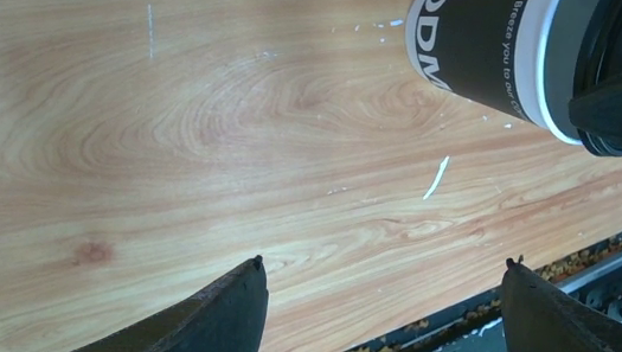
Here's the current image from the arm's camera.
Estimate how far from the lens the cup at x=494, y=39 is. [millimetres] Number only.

229

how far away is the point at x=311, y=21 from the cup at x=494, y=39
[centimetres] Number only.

9.4

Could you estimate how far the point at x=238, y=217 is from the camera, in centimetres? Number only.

28.3

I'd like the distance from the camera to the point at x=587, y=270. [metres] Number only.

0.484

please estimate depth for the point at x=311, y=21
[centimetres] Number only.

27.1

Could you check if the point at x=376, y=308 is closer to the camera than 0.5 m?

yes

